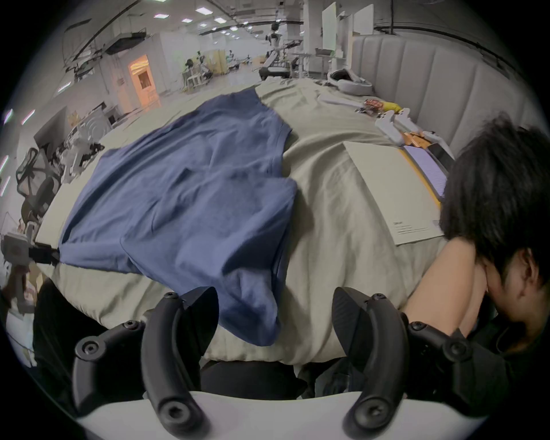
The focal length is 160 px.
Question: If you stretched a string from point (329,122) straight to point (348,161), how long would it be?
Answer: 0.146 m

Question: Is point (287,336) less than 0.048 m from the camera? (Y/N)
Answer: N

Question: Estimate the camera's range to point (319,164).
Answer: 0.217 m

Question: In this photo, does point (284,317) lie less than 0.077 m from the point the shot was taken from? (Y/N)
Answer: N

